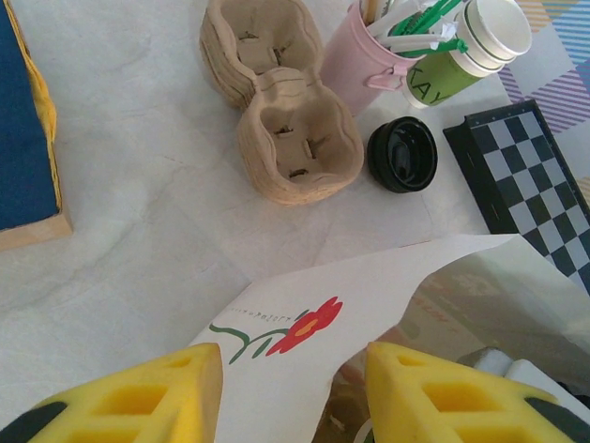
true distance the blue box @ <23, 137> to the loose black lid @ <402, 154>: 388 mm.
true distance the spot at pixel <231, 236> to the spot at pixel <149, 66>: 198 mm.
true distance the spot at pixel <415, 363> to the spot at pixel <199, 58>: 415 mm.
